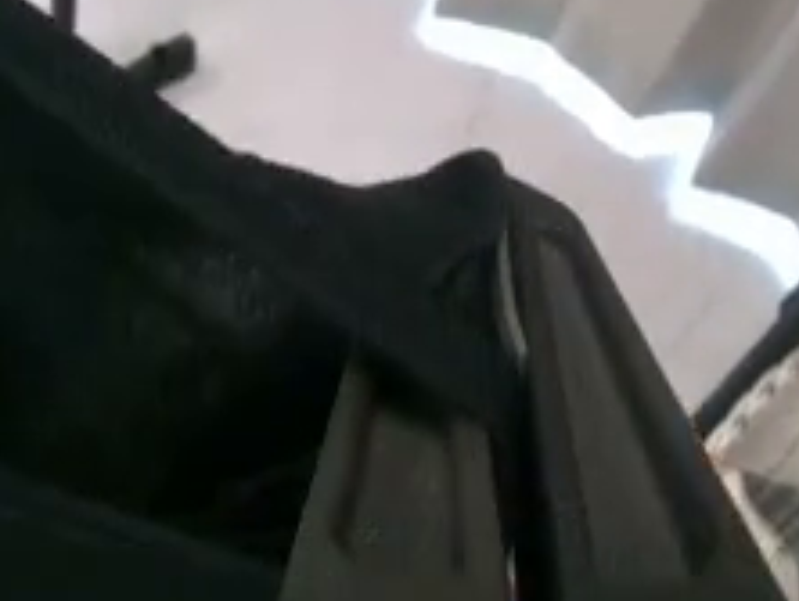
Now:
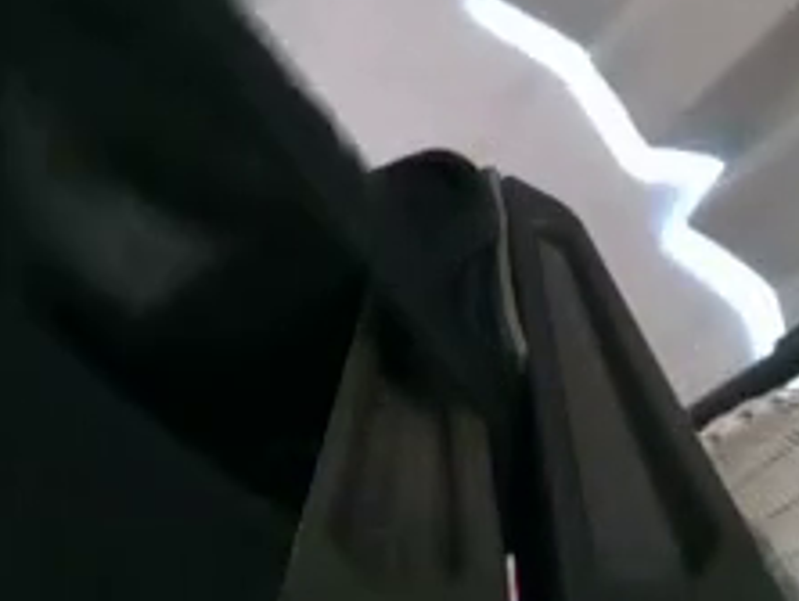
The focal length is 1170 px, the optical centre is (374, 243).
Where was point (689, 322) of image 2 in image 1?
[710, 284]
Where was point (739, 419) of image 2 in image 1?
[765, 392]
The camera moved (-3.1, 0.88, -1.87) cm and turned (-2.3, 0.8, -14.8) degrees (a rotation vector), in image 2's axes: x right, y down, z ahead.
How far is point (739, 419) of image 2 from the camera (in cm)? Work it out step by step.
Same point in image 1: (765, 392)
Lens distortion: small
Without the rotation = (765, 392) rotated by (2.3, -0.8, 14.8) degrees = (700, 436)
Disparity in x = 700 − 739 = -39 px
Pixels from centre = 700 − 374 = 326 px
Depth = (focal length × move right − pixels from centre × move ahead) / disparity = (1170 × (-3.1) − 326 × (-1.87)) / (-39) = (-3627 − (-609.62)) / (-39) = -3017.38 / (-39) = 77.4 cm
